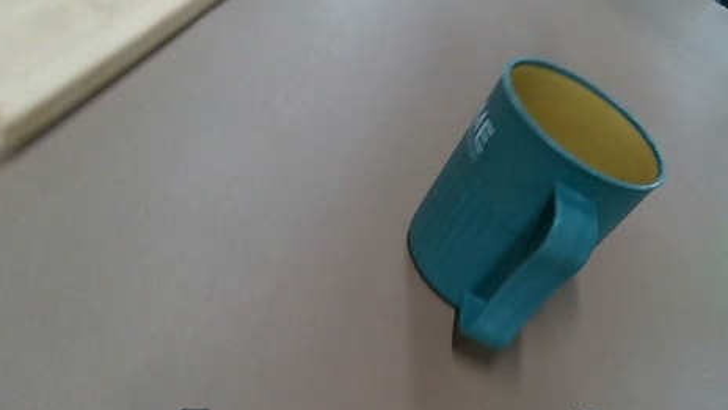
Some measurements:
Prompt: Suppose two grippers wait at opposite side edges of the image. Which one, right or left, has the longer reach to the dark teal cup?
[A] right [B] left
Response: [B]

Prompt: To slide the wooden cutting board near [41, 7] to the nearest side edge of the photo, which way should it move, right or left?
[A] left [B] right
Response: [A]

